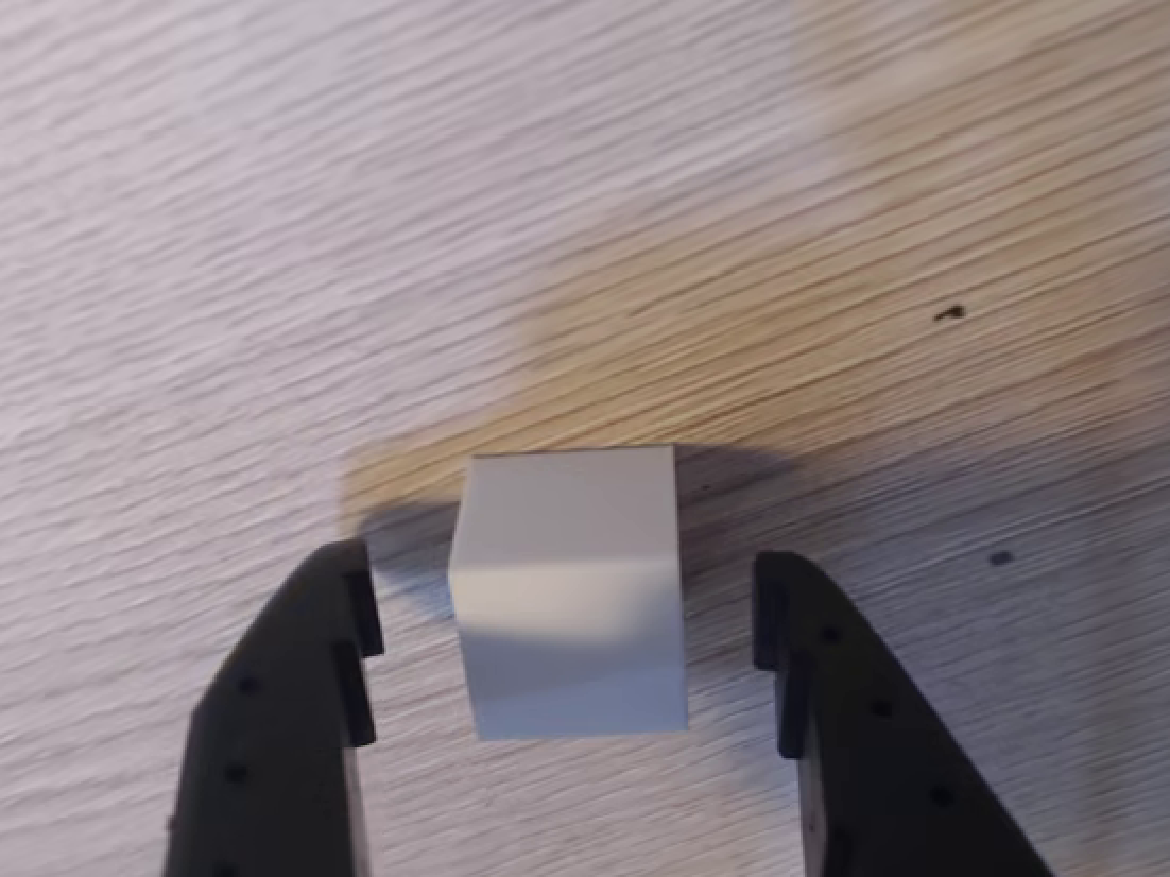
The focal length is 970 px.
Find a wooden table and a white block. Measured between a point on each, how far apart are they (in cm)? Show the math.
Wooden table: pixel (994, 255), depth ≈ 12.0 cm
White block: pixel (572, 593), depth ≈ 10.7 cm
Difference across the image ≈ 7.0 cm
Depth difference = 12.0 - 10.7 = 1.3 cm
Straight-line distance = √(difference across the image² + depth difference²) = √(7.0² + 1.3²) = 7.1 cm
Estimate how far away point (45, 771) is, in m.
0.14
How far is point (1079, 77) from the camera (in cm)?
11.1
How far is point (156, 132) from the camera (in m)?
0.11
